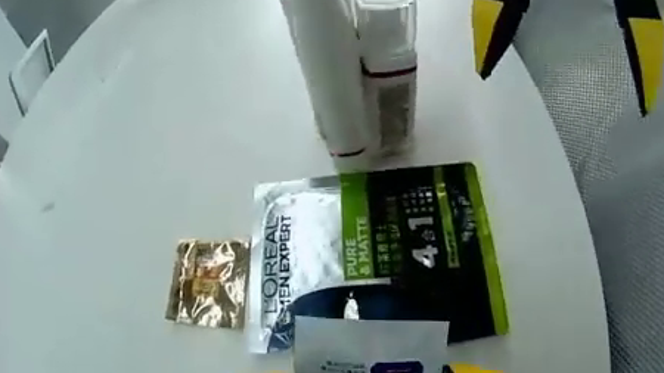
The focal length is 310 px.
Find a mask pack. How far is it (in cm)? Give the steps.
Location: (382, 252)
Edges: (250, 272), (493, 249)
Size in the image = √((493 - 250)² + (272 - 249)²) = 244 px
Physical size ≈ 15.8 cm
Distance = focal length · physical size / size in the image = 310 · 15.8 / 244 = 20.1 cm
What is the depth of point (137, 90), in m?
0.30
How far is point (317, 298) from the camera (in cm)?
18.4
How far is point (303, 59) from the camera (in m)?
0.12
